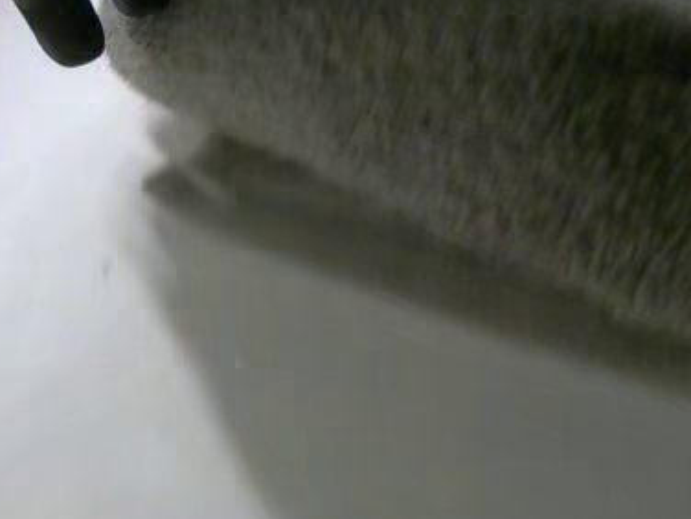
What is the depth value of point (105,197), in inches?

8.7 inches

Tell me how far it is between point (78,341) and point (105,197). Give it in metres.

0.059 metres

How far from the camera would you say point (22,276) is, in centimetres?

21.1 centimetres

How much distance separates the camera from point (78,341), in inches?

7.1 inches

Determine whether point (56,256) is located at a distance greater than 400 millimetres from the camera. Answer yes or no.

no

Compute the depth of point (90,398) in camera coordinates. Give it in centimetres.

16.3 centimetres

